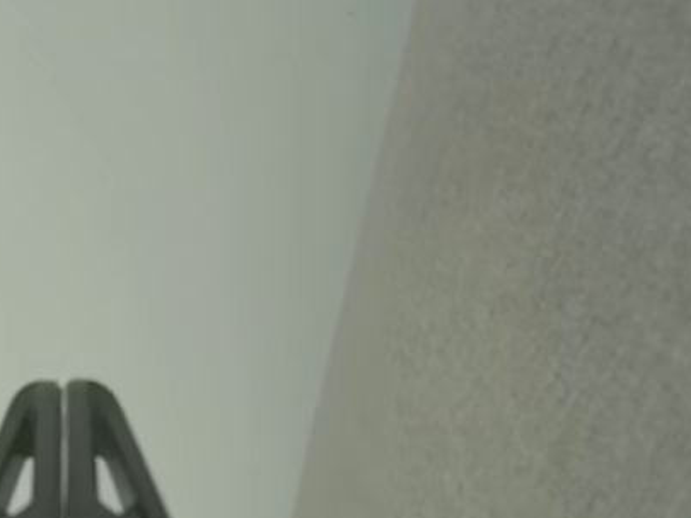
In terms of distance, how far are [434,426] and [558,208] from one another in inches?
3.67

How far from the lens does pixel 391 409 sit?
34.5cm

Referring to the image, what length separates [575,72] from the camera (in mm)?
246

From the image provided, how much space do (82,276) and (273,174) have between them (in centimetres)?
15.3

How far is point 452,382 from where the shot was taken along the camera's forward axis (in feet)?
0.972

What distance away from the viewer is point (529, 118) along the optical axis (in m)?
0.264

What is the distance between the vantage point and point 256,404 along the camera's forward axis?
67.6cm

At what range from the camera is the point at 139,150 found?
572 millimetres

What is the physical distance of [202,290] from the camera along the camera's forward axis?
24.61 inches

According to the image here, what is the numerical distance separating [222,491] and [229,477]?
16 millimetres

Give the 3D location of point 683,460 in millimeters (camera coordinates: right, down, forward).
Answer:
(69, 43, 202)

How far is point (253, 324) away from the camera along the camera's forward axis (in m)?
0.647

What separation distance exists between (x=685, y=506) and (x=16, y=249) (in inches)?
18.77

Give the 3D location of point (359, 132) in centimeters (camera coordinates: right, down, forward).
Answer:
(0.6, -8.6, 61.2)

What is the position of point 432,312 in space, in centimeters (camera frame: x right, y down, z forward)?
(2.8, 1.9, 31.4)

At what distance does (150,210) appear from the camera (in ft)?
1.933

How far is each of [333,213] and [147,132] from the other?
0.146 meters
